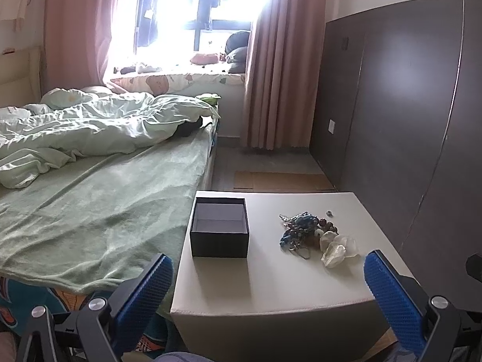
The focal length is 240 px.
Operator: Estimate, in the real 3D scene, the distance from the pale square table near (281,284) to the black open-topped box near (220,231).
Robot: Best guess: 14.0 cm.
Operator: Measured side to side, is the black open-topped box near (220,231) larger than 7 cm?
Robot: yes
